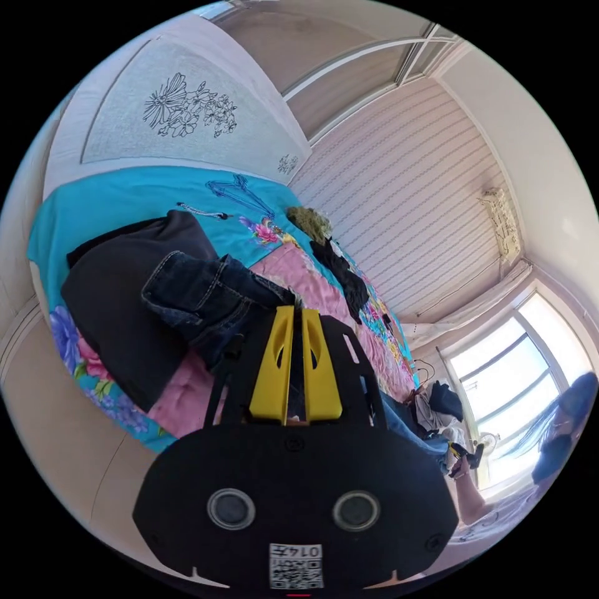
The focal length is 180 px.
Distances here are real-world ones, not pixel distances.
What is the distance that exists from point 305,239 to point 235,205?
61.9 centimetres

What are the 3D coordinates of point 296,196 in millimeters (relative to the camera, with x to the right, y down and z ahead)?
(-66, -1423, 2043)

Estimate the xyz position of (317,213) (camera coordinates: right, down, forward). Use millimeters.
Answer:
(150, -851, 1507)

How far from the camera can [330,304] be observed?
0.909 meters

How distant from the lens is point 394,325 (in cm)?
208.0

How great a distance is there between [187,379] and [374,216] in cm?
244.3

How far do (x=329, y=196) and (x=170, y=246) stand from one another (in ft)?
7.167

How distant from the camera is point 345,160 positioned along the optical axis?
5.540 ft

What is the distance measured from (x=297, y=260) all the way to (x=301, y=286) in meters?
0.202

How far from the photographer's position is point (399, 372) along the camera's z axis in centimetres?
126.2

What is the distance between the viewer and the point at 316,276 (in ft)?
3.108

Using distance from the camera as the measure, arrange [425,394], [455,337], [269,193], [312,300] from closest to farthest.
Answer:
[312,300], [425,394], [269,193], [455,337]

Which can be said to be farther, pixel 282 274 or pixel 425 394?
pixel 425 394

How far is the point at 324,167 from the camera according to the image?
1787 mm

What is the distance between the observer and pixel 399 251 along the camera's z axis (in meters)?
2.152

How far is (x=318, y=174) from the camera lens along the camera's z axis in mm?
1846

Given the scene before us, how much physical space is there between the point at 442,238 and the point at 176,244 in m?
2.859

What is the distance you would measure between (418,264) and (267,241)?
231.5cm

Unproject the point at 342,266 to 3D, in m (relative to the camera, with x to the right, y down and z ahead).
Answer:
(0.344, -0.326, 1.450)

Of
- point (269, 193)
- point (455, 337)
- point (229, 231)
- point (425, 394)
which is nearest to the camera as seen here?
point (229, 231)

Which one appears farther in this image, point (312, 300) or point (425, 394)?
point (425, 394)

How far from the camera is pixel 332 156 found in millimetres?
1688

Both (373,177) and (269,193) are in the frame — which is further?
(373,177)
